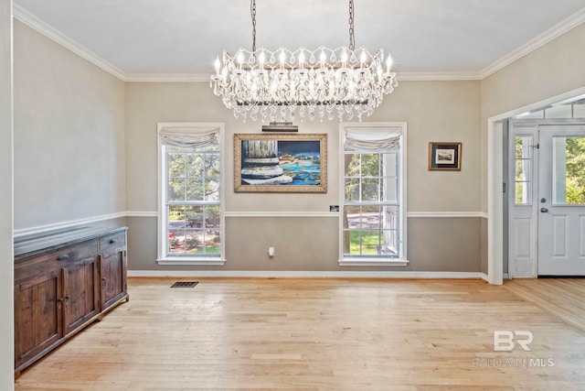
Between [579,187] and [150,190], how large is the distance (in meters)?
6.10

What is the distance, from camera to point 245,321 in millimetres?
3094

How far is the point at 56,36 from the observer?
3215 mm

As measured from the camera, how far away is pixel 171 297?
3.78 m

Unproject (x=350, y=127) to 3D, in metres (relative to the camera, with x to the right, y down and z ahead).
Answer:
(0.82, -0.95, 4.47)

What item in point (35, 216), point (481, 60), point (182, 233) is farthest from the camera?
point (182, 233)

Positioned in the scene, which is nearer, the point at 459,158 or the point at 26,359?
the point at 26,359

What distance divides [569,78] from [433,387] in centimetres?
304

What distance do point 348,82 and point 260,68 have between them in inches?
27.9

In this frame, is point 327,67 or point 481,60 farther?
point 481,60

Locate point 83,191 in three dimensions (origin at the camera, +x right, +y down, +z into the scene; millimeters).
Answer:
(-2411, -42, 3670)

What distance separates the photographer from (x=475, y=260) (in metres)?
4.50

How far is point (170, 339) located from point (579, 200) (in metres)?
5.54

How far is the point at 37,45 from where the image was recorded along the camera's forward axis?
302cm

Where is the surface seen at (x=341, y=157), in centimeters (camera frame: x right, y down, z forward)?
(69, -53, 447)

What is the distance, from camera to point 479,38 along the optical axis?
3.37m

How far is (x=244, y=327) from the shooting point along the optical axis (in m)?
2.97

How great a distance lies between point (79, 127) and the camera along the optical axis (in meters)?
3.59

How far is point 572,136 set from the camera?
448cm

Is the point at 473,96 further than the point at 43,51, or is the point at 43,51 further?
the point at 473,96

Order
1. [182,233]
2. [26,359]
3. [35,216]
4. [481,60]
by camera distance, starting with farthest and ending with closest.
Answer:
[182,233]
[481,60]
[35,216]
[26,359]

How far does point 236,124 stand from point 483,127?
343 centimetres

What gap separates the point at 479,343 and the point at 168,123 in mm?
4427
